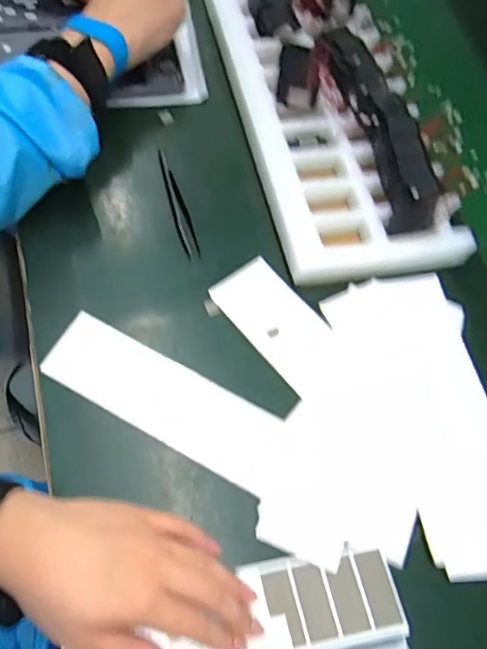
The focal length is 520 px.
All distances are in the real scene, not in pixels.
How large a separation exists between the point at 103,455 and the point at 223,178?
0.898 feet

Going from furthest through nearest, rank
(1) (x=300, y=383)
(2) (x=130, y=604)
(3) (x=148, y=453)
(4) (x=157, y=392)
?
1. (4) (x=157, y=392)
2. (1) (x=300, y=383)
3. (3) (x=148, y=453)
4. (2) (x=130, y=604)

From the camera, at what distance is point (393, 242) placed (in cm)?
45.6

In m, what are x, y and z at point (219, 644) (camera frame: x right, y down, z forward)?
(-0.014, 0.191, 0.292)

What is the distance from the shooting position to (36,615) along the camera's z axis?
0.259 metres

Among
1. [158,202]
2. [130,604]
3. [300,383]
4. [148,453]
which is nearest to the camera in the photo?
[130,604]

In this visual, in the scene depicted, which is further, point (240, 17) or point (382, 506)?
point (240, 17)

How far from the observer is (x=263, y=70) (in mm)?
535

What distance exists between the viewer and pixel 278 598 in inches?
12.91

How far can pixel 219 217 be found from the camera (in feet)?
1.544

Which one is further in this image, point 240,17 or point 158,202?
point 240,17

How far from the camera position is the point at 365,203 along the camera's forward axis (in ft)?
1.560

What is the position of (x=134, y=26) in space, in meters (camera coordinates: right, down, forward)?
(-0.099, -0.257, 0.484)

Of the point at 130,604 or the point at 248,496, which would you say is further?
the point at 248,496

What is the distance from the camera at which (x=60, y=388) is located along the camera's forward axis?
36.4 cm

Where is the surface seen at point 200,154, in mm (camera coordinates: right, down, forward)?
(-43, -153, 501)

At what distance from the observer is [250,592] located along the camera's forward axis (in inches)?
12.80

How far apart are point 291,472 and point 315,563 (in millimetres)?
63

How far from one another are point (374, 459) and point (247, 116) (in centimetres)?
33.0

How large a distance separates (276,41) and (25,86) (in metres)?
0.263

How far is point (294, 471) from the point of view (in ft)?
1.226

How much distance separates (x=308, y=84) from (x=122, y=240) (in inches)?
8.37

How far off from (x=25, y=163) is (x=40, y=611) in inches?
12.09
